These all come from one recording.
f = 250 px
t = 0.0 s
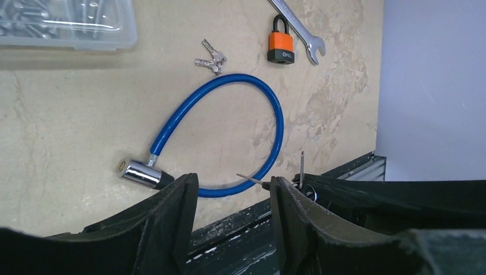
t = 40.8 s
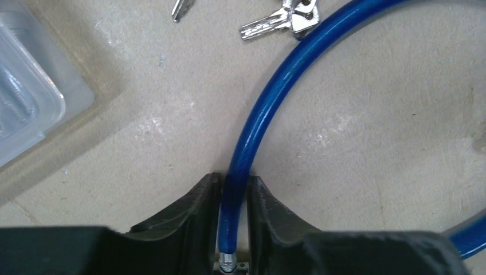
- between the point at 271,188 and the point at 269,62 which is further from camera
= point at 271,188
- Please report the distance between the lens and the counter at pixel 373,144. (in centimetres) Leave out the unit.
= 14.6
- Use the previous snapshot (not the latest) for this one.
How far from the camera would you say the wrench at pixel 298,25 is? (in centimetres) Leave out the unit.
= 41.2
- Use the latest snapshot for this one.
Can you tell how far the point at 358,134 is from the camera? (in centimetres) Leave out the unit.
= 14.4
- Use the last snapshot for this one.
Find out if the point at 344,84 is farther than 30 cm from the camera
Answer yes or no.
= No.
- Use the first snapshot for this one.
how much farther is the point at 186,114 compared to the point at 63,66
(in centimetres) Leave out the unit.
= 8.6
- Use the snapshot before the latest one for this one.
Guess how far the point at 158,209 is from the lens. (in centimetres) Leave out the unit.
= 8.8
